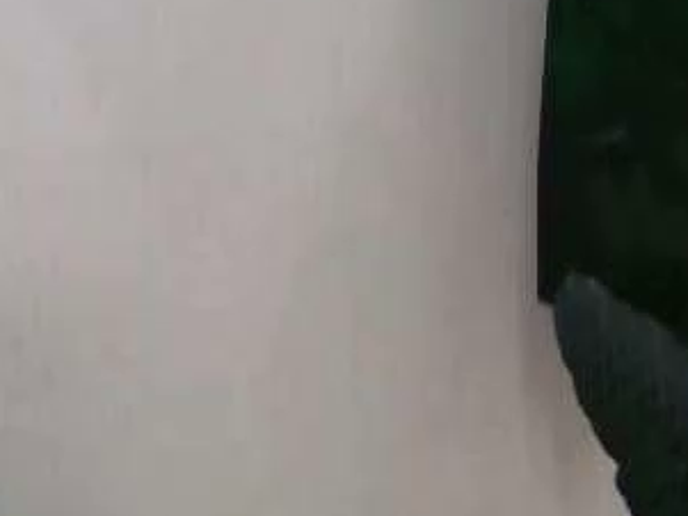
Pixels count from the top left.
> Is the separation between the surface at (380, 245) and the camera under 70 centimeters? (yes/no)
Yes
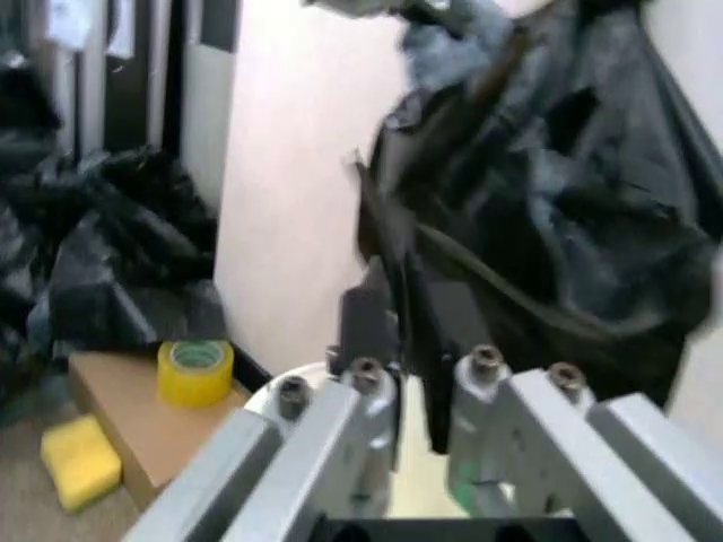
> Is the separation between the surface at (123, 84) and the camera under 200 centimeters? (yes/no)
Yes
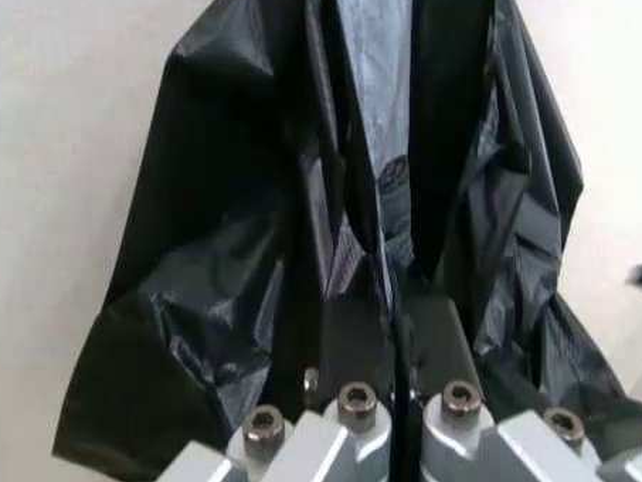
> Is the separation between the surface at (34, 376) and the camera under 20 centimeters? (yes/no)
No
